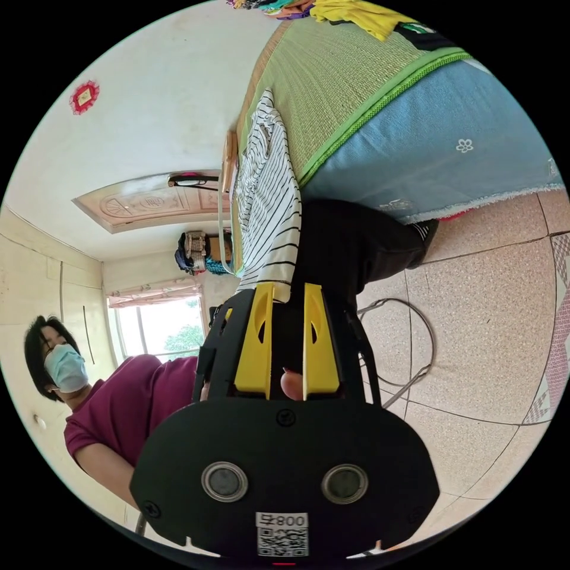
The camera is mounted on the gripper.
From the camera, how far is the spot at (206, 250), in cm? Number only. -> 271.3
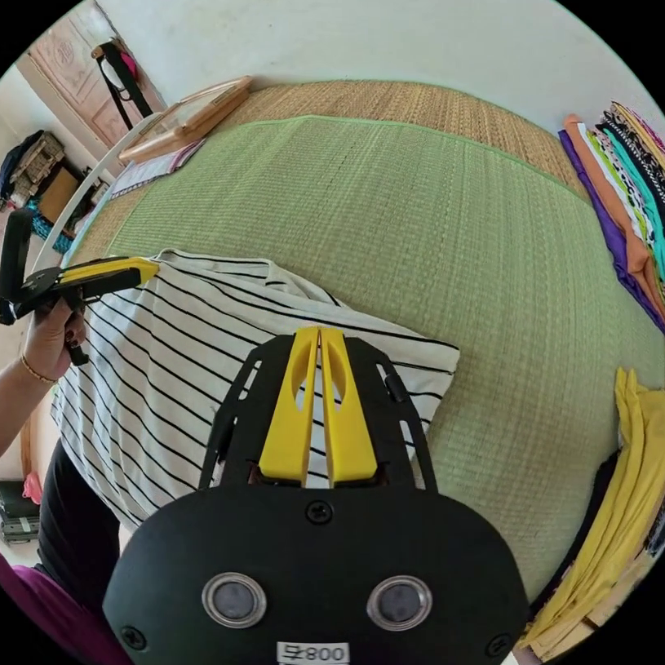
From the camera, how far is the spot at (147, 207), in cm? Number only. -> 40.6
